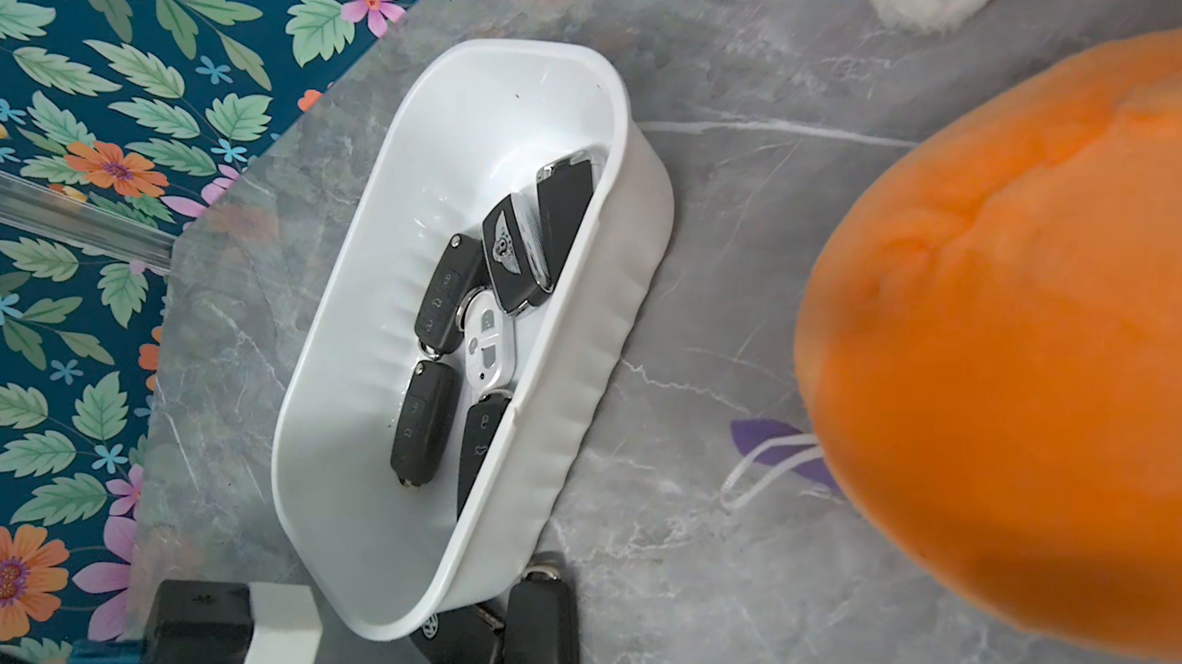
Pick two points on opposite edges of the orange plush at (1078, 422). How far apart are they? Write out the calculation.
True span ≈ 10.3 cm
Endpoints: (1078, 54), (1078, 641)
Span in the image = 641 − 54 = 587 px
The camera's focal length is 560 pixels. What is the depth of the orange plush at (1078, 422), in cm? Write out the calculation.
Distance from the camera = focal length × true span / span in the image = 560 × 10.3 / 587 = 9.8 cm
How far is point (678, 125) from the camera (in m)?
0.267
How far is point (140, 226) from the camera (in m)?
0.693
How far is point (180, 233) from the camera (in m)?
0.717
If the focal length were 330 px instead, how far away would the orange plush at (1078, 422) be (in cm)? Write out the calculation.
Distance from the camera = focal length × true span / span in the image = 330 × 10.3 / 587 = 5.8 cm
